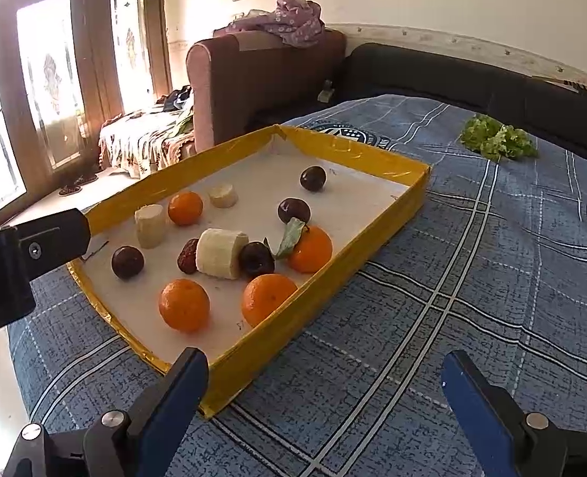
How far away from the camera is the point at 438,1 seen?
4.130 feet

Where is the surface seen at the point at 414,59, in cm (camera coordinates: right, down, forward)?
(58.0, -91.7, 137.0)

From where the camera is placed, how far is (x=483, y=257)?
0.256 metres

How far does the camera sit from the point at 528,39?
3.473 ft

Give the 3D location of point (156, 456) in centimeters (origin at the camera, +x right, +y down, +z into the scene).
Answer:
(-3.6, 5.2, 6.1)

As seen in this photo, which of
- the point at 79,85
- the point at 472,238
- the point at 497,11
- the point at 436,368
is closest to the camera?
the point at 436,368

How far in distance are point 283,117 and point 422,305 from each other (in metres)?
1.328

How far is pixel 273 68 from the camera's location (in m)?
1.379

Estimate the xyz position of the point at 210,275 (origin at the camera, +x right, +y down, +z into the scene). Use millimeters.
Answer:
(-62, 27, 237)

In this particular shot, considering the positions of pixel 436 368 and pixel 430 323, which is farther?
pixel 430 323

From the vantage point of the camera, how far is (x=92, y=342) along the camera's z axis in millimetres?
189

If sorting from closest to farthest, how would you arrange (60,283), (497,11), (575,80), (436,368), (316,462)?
1. (316,462)
2. (436,368)
3. (60,283)
4. (575,80)
5. (497,11)

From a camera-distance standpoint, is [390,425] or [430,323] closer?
[390,425]

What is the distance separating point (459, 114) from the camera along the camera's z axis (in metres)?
0.604

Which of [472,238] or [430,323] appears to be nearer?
[430,323]

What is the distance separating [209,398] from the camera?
0.474ft

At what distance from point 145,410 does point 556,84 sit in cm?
180.1

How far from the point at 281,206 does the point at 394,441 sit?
0.693 feet

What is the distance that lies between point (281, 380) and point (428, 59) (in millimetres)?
1652

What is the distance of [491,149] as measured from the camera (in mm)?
459

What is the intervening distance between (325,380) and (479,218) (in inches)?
9.53

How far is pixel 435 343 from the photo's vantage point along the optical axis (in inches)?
7.44

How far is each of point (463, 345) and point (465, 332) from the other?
0.040ft
